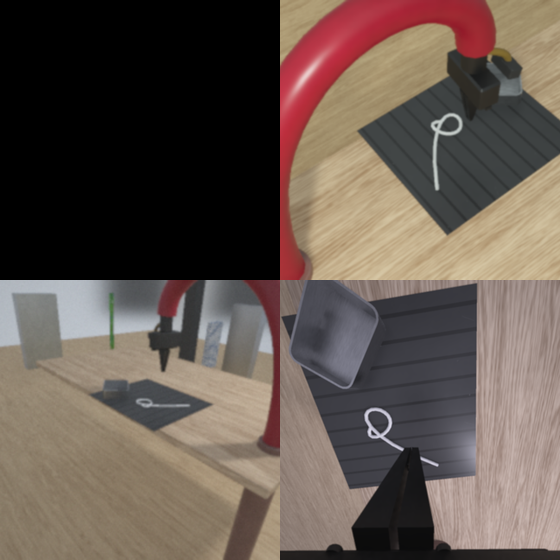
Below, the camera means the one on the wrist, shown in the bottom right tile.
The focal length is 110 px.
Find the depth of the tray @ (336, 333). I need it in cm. The depth is 18.7 centimeters.
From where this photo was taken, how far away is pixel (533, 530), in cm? Estimated at 33.0 centimeters.
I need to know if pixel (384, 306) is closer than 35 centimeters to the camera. Yes.
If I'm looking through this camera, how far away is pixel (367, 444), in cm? The camera is 24.8 centimeters from pixel (367, 444).
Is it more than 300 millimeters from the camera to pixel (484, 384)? No.
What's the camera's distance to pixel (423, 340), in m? It's about 0.192 meters away.
